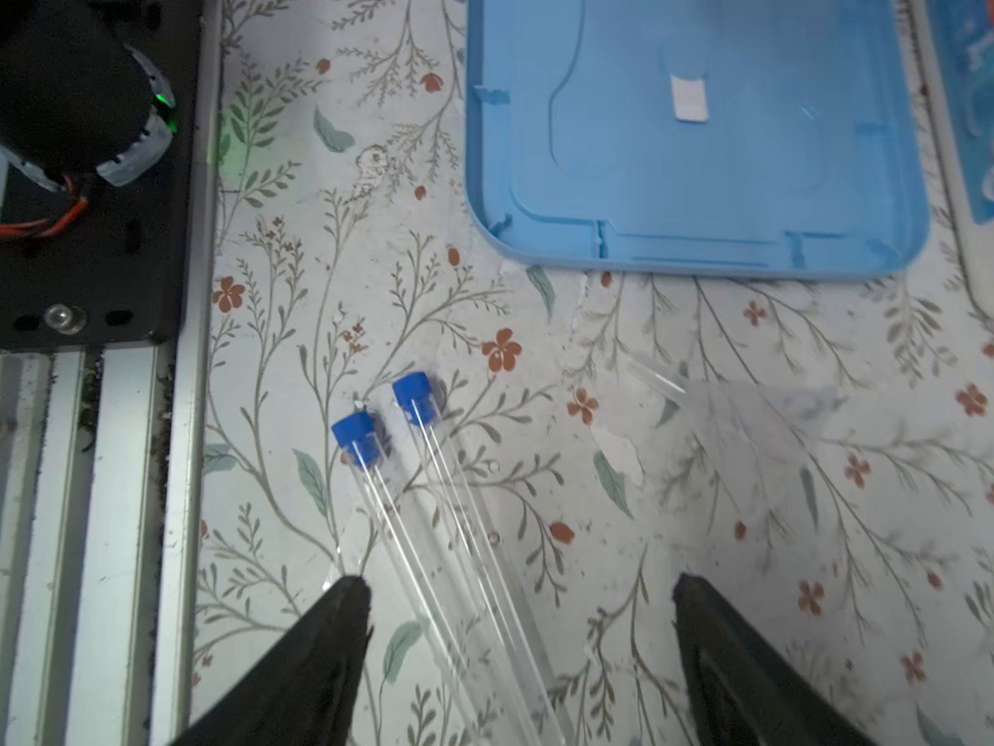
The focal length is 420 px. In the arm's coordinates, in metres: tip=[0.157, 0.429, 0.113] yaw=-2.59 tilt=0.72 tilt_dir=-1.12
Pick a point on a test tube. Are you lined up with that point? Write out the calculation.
Test tube: pixel (525, 695)
Spot straight below the gripper: (501, 540)
Gap right in the image ≈ 0.011 m
Gap up in the image ≈ -0.057 m
Image right, in the arm's axes = (cos(yaw), sin(yaw)) = (cos(-2.59), sin(-2.59)) = (-0.852, -0.524)
Image up, in the arm's axes = (-sin(yaw), cos(yaw)) = (0.524, -0.852)
Move = gap right × image right + gap up × image up = 0.011 × (-0.852, -0.524) + (-0.057) × (0.524, -0.852) = (-0.039, 0.043) m
Target = tip + move = (0.157, 0.429) + (-0.039, 0.043) = (0.118, 0.472) m
Length of the move = √((-0.039)² + 0.043²) = 0.058 m
Lined up (within 0.02 m)? 0.058 ≥ 0.02, so no
